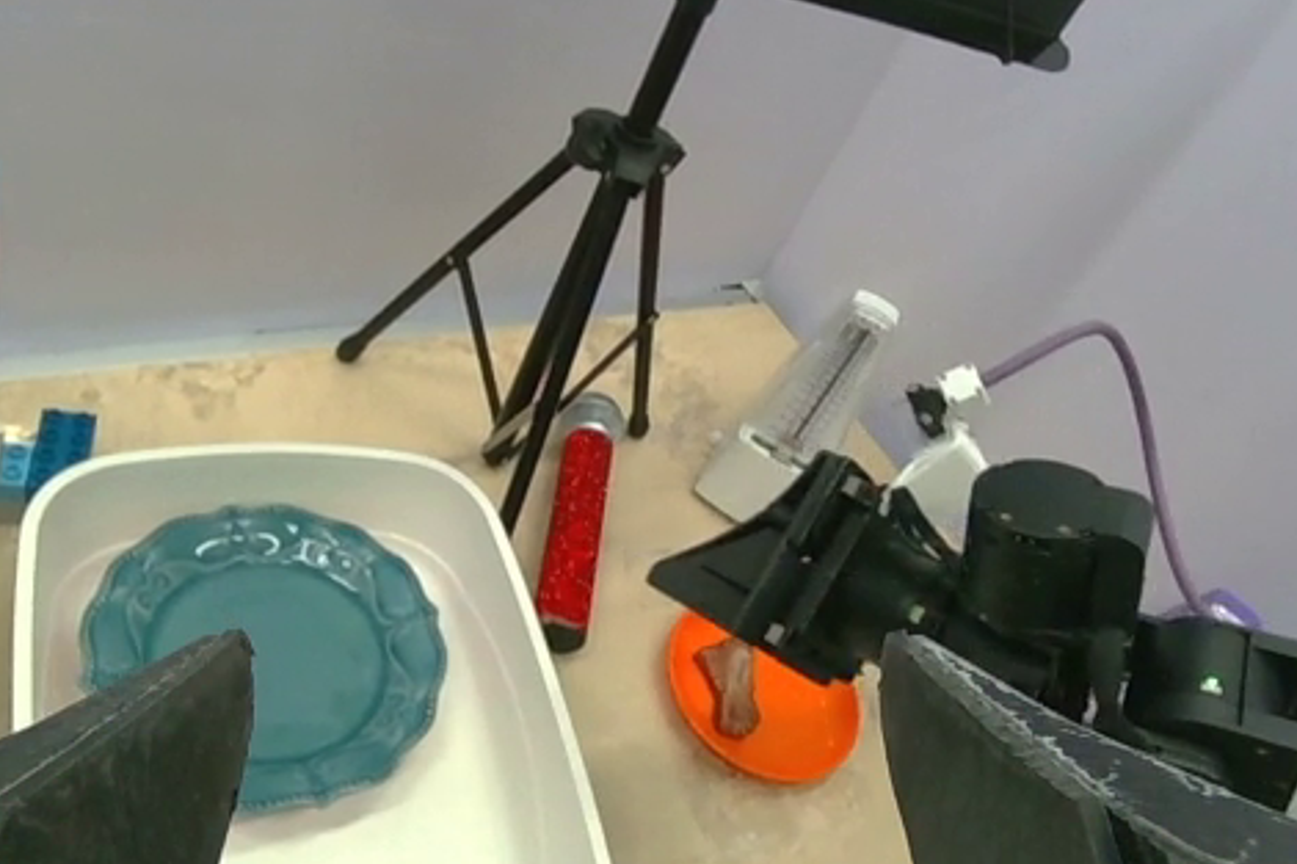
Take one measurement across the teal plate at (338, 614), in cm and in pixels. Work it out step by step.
Real span ~ 19.9 cm
Edge pixels: (142, 543), (407, 750)
Apparent span = sqrt((407 - 142)**2 + (750 - 543)**2) = 336 px
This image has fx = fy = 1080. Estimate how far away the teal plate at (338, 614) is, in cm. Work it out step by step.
Distance from the camera = focal length * real span / apparent span = 1080 * 19.9 / 336 = 64.0 cm
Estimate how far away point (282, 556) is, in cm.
67.2
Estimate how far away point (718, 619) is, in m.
0.513
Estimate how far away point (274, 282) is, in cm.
81.1
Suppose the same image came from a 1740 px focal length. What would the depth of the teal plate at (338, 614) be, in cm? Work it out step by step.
Distance from the camera = focal length * real span / apparent span = 1740 * 19.9 / 336 = 103.1 cm
